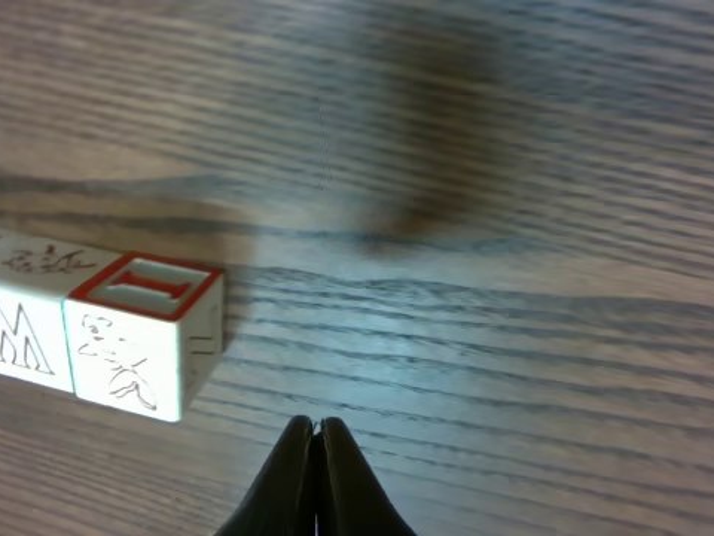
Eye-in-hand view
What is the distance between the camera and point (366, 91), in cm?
Approximately 10.9 centimeters.
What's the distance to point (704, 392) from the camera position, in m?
Approximately 0.128 meters.
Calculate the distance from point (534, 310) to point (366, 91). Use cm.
Approximately 6.8 centimeters.
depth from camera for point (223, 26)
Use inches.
Approximately 4.2 inches.
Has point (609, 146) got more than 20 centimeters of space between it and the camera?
No.
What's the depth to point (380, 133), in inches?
Approximately 4.4 inches.
